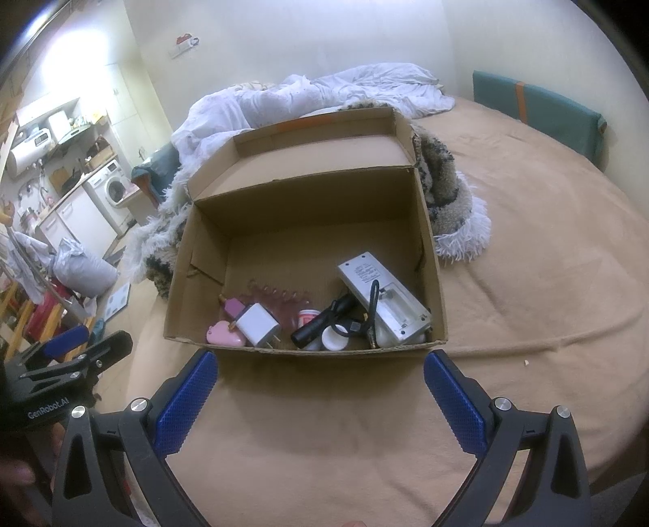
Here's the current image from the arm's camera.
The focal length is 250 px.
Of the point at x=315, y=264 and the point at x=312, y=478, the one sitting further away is the point at x=315, y=264.
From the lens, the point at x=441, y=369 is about 9 cm away.
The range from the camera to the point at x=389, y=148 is 29 cm.
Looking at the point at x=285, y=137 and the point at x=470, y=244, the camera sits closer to the point at x=470, y=244.
